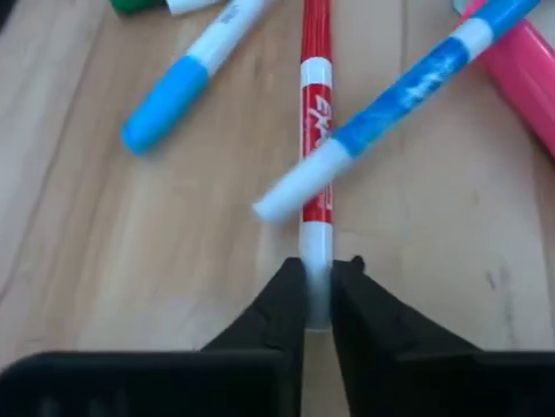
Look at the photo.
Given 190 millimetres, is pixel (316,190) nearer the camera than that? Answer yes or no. yes
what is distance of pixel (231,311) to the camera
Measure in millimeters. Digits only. 109
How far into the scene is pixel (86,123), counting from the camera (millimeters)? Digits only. 135
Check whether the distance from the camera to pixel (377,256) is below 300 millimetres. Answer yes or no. yes
